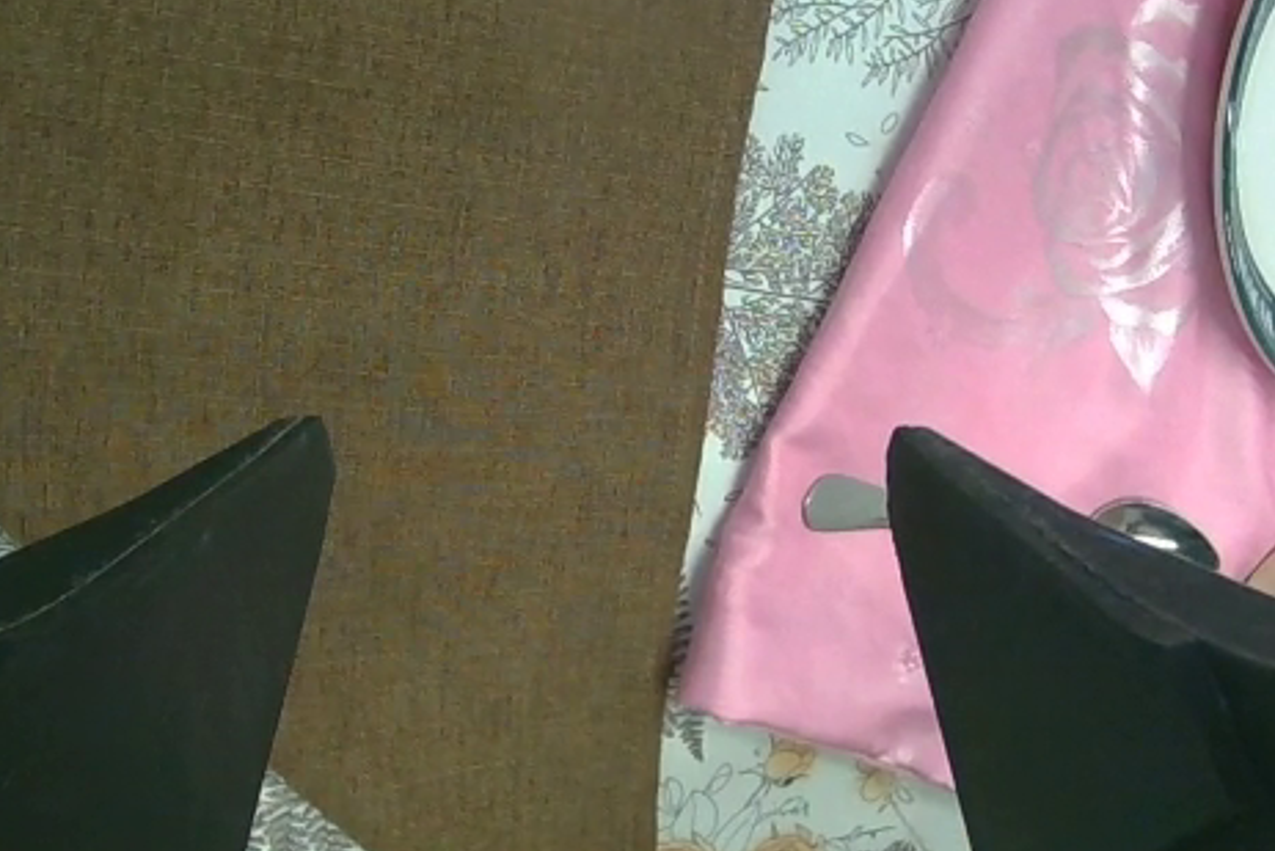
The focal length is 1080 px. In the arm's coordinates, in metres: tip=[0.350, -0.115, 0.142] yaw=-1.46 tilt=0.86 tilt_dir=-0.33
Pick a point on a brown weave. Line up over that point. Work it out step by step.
Brown weave: at (260, 26)
Where the gripper would land: (386, 337)
Gap right in the image ~ -0.027 m
Gap up in the image ~ 0.070 m
Image right, in the arm's axes = (cos(yaw), sin(yaw)) = (cos(-1.46), sin(-1.46)) = (0.111, -0.994)
Image up, in the arm's axes = (-sin(yaw), cos(yaw)) = (0.994, 0.111)
Move = gap right * image right + gap up * image up = -0.027 * (0.111, -0.994) + 0.070 * (0.994, 0.111) = (0.067, 0.035) m
New position = tip + move = (0.350, -0.115) + (0.067, 0.035) = (0.417, -0.080) m
Length of the move = sqrt(0.067**2 + 0.035**2) = 0.076 m
Lined up before moving (within 0.02 m)? 0.076 >= 0.02, so no
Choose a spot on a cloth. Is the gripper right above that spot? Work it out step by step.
Cloth: at (1031, 307)
Where the gripper would land: (386, 337)
Gap right in the image ~ 0.202 m
Gap up in the image ~ -0.001 m
Image right, in the arm's axes = (cos(yaw), sin(yaw)) = (cos(-1.46), sin(-1.46)) = (0.111, -0.994)
Image up, in the arm's axes = (-sin(yaw), cos(yaw)) = (0.994, 0.111)
Move = gap right * image right + gap up * image up = 0.202 * (0.111, -0.994) + (-0.001) * (0.994, 0.111) = (0.021, -0.201) m
New position = tip + move = (0.350, -0.115) + (0.021, -0.201) = (0.371, -0.316) m
Length of the move = sqrt(0.021**2 + (-0.201)**2) = 0.202 m
Lined up (within 0.02 m)? 0.202 >= 0.02, so no
